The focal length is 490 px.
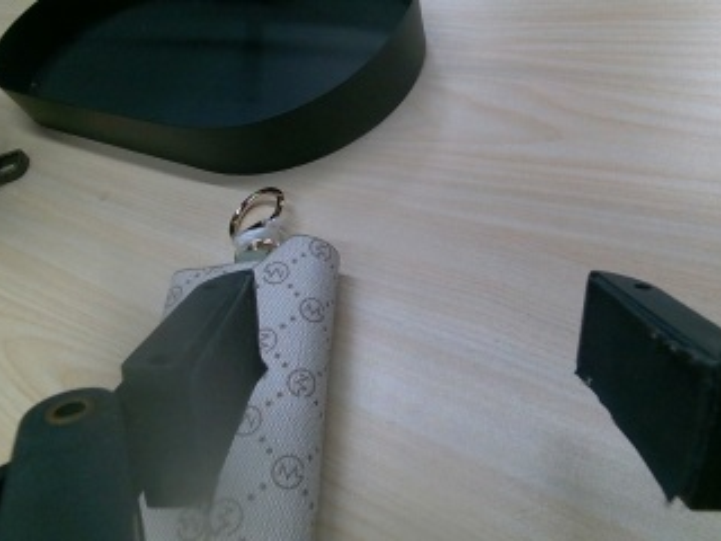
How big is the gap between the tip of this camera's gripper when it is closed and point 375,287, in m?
0.068

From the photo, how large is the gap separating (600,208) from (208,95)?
214 millimetres

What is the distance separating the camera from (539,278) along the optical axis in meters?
0.164

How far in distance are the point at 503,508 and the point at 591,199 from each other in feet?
0.361

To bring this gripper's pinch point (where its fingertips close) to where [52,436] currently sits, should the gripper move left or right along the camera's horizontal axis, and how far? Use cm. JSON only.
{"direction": "left", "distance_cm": 4.9}

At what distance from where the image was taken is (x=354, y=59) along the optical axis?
0.255 metres

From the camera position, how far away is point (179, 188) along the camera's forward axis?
0.242m

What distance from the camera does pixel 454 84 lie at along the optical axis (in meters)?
0.229

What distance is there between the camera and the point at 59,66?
1.157 feet

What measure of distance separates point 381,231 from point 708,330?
0.133m

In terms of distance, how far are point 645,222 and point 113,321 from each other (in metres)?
0.208

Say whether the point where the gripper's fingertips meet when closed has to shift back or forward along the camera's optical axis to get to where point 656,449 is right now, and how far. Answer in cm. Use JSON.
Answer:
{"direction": "back", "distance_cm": 3.8}

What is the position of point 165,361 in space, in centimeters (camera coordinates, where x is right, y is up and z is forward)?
(-2.6, -1.2, 6.6)

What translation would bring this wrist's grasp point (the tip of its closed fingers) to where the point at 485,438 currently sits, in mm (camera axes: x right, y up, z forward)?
(24, -43, 30)

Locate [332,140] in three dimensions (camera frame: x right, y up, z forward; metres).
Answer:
(-0.012, 0.058, 0.221)

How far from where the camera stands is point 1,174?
0.938 feet

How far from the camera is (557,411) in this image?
0.140m

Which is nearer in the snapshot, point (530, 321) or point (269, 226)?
point (530, 321)

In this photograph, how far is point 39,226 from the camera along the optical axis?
0.256 meters

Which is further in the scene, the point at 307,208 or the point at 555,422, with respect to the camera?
the point at 307,208

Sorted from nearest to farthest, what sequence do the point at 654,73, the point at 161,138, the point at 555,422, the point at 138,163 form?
the point at 555,422
the point at 654,73
the point at 161,138
the point at 138,163

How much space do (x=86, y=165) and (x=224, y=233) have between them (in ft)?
0.384

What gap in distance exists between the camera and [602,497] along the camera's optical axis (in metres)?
0.126

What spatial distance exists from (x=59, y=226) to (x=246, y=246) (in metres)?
0.122

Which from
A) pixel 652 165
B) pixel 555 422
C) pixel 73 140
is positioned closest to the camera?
pixel 555 422

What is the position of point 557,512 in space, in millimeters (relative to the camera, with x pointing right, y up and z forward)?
(52, -64, 127)

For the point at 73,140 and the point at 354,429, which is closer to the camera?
the point at 354,429
